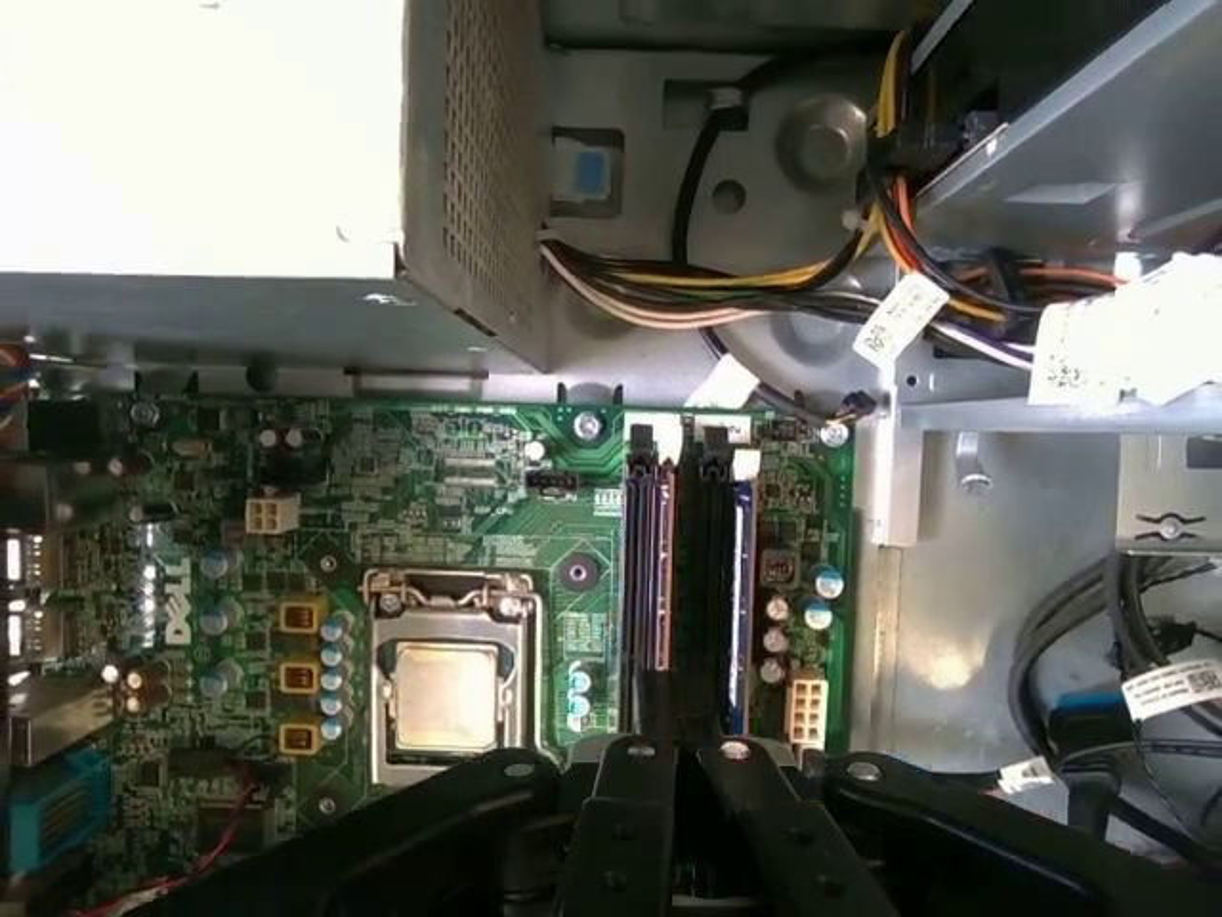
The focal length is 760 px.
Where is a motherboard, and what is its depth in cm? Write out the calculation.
Location: (325, 600)
Opposite edges: (30, 666), (851, 495)
Size in the image = sqrt((851 - 30)^2 + (666 - 495)^2) = 839 px
True size: about 25.0 cm
Depth = focal length * true size / size in the image = 760 * 25.0 / 839 = 22.6 cm
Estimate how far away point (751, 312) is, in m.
0.226
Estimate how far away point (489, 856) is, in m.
0.098
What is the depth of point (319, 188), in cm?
7.9
